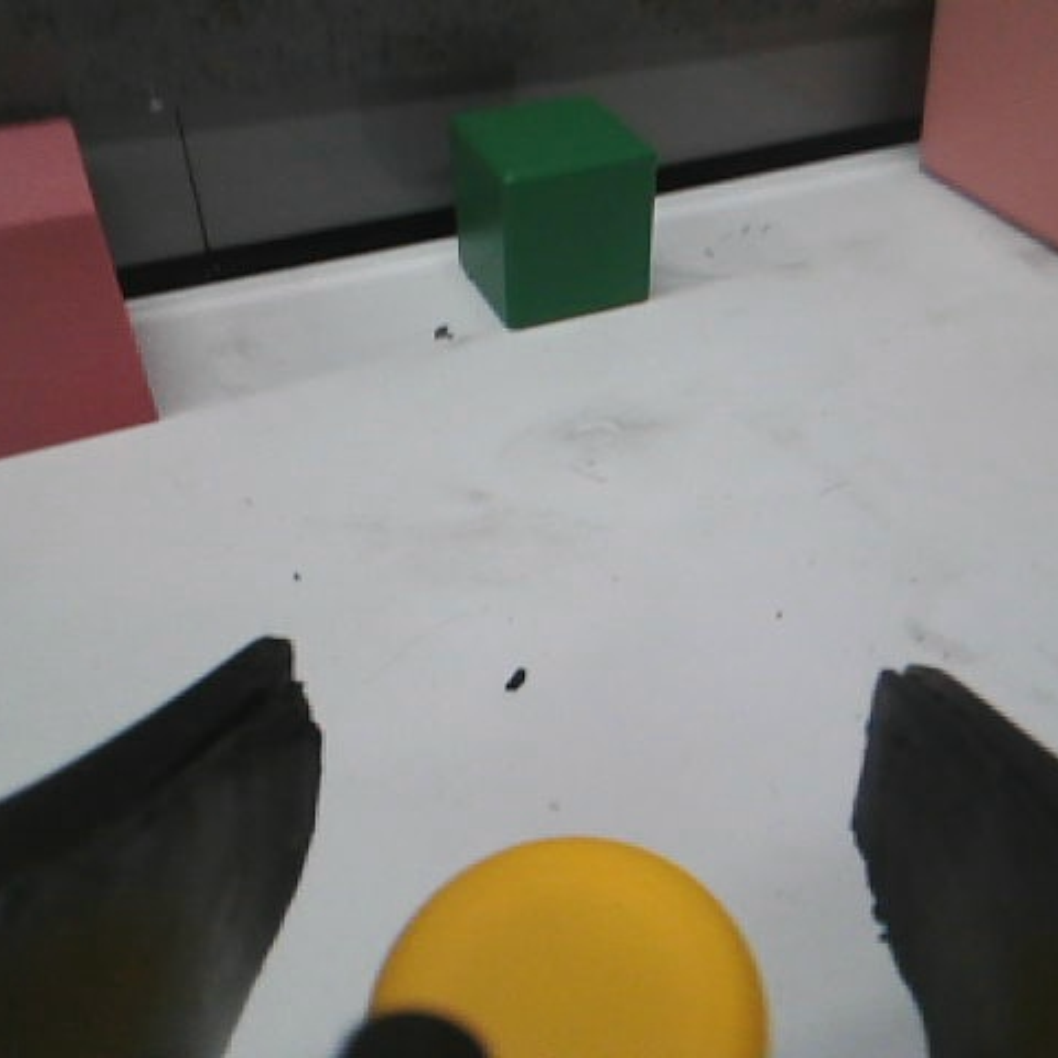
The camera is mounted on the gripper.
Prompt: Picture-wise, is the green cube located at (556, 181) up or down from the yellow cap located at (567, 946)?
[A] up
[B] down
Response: A

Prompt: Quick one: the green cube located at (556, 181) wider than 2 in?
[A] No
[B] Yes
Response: B

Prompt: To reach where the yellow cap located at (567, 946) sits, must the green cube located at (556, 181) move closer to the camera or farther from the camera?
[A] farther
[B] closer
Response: B

